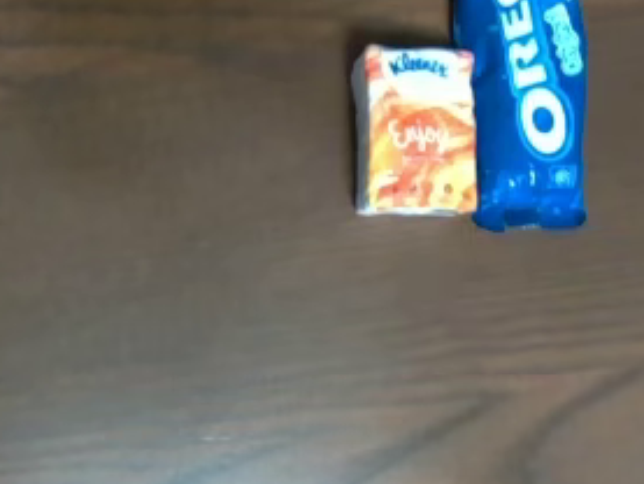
width (the orange packet @ (x=410, y=82)) (mm)	55
the blue packet @ (x=519, y=19) depth (mm)	339
